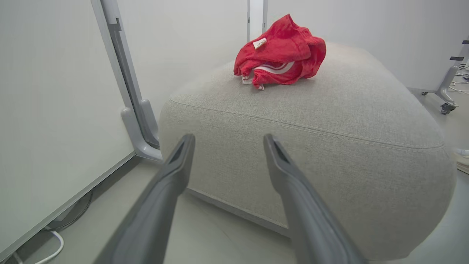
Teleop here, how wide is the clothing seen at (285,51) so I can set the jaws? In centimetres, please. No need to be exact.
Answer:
14 centimetres
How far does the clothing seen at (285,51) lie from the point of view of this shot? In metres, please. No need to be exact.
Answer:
0.32 metres
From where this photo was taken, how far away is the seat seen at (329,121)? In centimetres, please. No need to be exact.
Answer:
27 centimetres
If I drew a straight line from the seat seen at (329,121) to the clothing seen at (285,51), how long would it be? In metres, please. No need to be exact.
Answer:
0.15 metres
